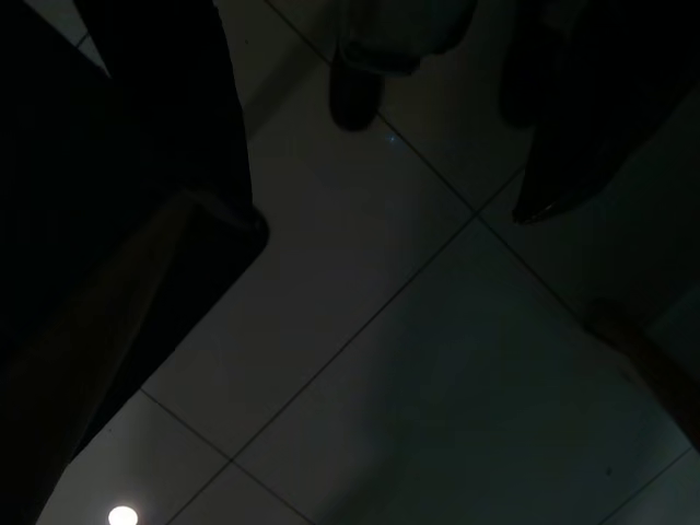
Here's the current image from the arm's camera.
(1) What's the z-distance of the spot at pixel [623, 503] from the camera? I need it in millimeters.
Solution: 805 mm.
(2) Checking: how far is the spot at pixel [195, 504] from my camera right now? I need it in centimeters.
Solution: 78.7 cm.
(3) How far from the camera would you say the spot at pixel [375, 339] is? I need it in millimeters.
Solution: 701 mm.
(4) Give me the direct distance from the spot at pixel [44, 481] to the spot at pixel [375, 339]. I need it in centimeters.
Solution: 54.2 cm.
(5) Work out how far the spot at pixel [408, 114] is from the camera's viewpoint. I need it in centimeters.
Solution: 60.9 cm.
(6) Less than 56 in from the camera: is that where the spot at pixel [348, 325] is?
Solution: Yes.
